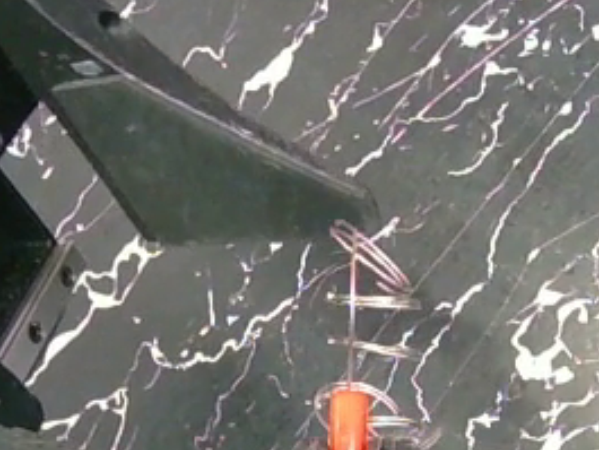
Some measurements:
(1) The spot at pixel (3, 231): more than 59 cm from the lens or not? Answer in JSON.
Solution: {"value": false}
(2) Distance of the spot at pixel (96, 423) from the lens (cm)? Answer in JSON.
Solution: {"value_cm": 44.7}
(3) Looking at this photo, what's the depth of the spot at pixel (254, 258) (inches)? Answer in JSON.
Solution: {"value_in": 17.0}
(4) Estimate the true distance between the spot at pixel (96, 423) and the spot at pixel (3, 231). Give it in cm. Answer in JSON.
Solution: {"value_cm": 22.0}
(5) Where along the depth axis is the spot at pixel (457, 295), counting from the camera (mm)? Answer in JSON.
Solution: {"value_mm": 388}
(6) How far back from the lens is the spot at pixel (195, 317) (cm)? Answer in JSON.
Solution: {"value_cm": 43.7}
